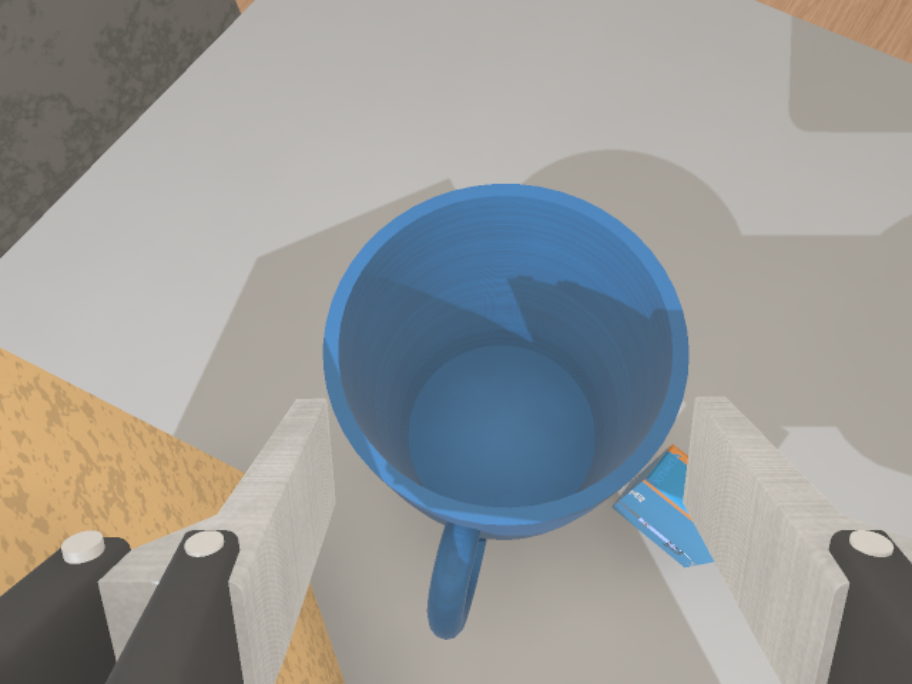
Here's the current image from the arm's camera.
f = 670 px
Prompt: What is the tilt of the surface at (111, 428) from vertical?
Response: 0°

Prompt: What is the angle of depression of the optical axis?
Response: 69°

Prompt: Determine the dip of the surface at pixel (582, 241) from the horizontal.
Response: 89°

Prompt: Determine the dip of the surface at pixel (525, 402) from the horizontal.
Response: 0°

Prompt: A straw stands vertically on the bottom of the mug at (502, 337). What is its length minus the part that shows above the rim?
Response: 106 millimeters

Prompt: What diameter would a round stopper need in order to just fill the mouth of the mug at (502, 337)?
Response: 88 millimeters

